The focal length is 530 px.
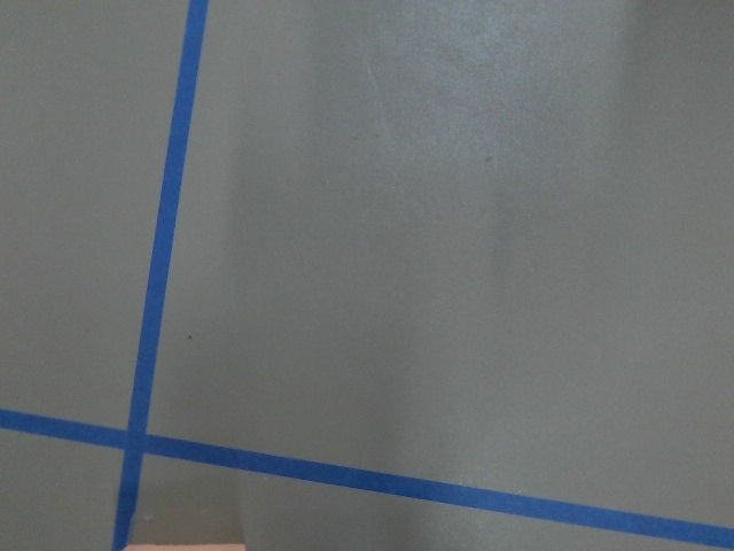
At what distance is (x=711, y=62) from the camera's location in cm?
25.4

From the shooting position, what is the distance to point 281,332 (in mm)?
268

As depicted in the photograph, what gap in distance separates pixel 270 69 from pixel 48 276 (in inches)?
6.20

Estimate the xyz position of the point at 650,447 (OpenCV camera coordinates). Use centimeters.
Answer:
(13.8, 8.4, 25.6)

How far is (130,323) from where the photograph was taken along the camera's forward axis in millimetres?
273

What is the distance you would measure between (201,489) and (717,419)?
10.14 inches

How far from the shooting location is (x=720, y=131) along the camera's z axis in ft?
0.832

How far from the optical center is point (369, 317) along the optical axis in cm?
26.5

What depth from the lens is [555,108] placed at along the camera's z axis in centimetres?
25.9

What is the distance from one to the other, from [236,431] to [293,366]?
1.73 inches

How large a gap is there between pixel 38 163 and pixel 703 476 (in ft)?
1.214

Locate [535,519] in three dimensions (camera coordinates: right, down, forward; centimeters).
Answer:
(8.3, 12.1, 26.0)

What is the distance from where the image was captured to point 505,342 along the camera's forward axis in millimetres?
261

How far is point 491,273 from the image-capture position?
261 mm

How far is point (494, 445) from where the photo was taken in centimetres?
26.1

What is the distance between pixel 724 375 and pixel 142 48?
1.090ft

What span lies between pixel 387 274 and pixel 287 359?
6.6 centimetres

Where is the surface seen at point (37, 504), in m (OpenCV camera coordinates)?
(-0.174, 0.121, 0.277)
